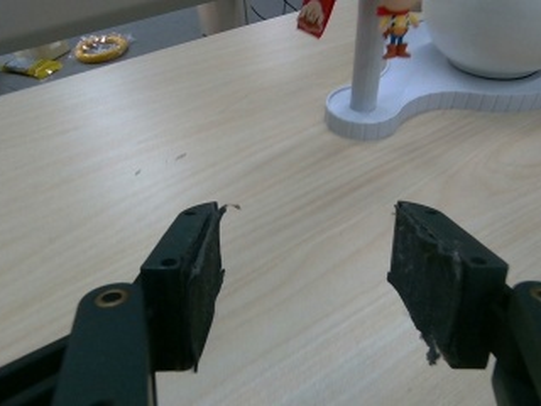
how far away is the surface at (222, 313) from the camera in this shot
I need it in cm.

18.0 cm

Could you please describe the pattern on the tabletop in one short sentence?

The tabletop has a light wood-grain pattern.

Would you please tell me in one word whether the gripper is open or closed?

Open

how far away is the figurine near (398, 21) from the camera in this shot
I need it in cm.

22.8 cm

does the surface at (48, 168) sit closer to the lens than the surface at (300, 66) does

yes

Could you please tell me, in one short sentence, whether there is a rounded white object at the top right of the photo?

Yes, there is a rounded white object at the top right.

